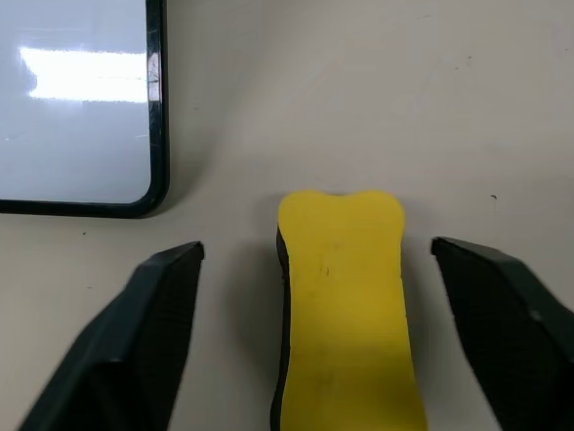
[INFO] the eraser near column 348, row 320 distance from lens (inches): 3.9
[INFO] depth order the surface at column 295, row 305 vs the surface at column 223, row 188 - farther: surface at column 223, row 188
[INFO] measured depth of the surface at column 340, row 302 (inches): 3.9
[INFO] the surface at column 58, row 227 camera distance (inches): 4.6
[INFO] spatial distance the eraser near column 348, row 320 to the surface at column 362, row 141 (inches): 2.4
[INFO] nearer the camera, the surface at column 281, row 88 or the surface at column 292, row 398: surface at column 292, row 398
